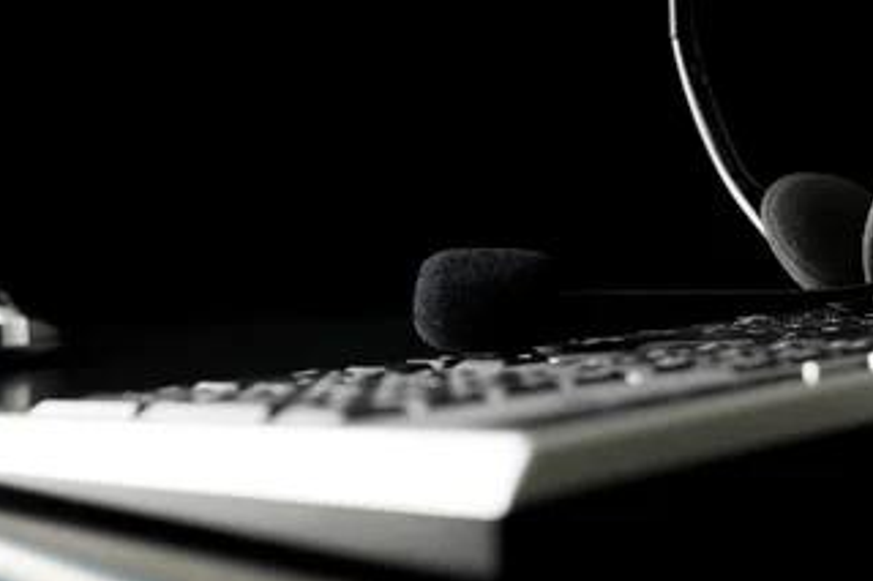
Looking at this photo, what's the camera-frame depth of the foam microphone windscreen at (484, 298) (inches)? The foam microphone windscreen at (484, 298) sits about 21.9 inches away.
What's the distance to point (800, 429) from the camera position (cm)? That's 43.3 centimeters.
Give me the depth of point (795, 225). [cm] It's about 70.5 centimeters away.
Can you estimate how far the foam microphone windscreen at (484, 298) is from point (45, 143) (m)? Approximately 0.547 meters.
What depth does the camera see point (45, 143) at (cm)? Roughly 105.8 centimeters.
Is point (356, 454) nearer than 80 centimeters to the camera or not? Yes.
